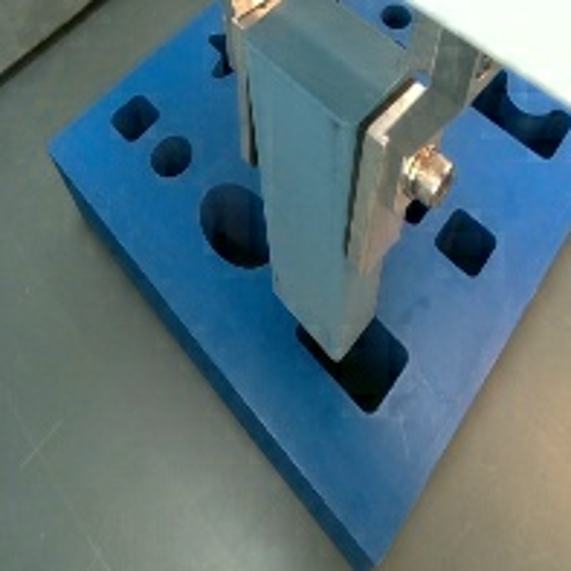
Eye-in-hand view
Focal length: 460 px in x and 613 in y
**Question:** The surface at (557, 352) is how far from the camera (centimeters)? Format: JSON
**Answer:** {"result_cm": 24.0}

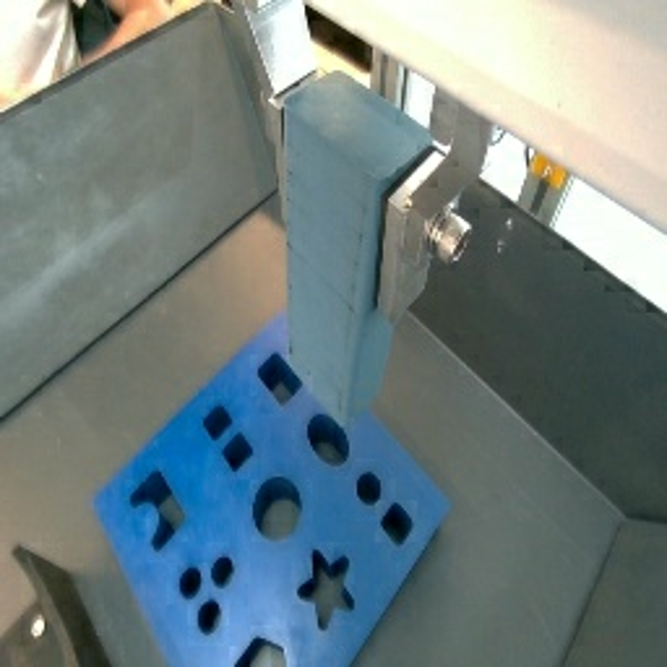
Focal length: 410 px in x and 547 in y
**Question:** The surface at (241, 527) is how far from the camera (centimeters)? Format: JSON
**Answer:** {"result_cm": 34.9}

